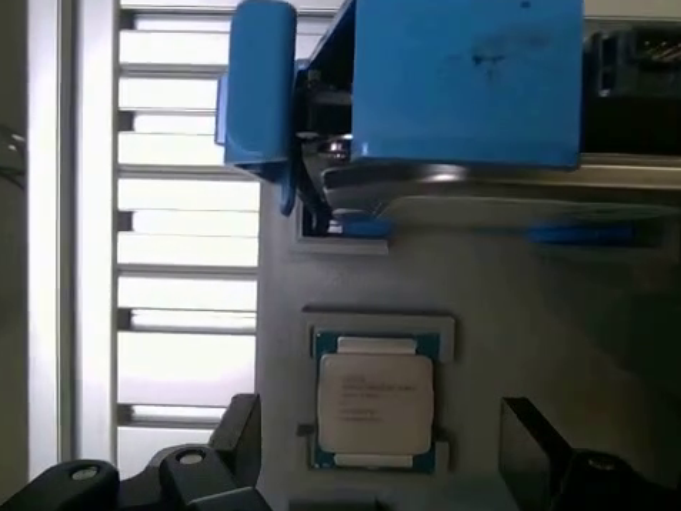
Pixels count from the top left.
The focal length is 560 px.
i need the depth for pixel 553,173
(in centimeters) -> 7.0 centimeters
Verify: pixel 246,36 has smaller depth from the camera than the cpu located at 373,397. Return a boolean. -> true
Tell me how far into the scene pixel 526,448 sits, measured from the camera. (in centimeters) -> 12.3 centimeters
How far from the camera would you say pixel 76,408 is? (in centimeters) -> 23.3 centimeters
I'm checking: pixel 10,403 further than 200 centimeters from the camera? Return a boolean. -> false
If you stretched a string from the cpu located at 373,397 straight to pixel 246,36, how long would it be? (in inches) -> 6.7 inches
